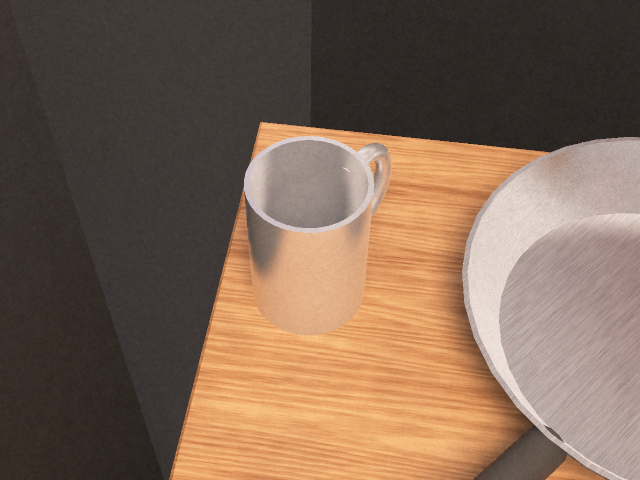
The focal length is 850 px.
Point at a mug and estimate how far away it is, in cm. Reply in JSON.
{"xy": [312, 260], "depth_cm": 43.0}
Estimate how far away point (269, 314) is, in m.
0.483
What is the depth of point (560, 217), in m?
0.531
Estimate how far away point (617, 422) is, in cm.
45.0
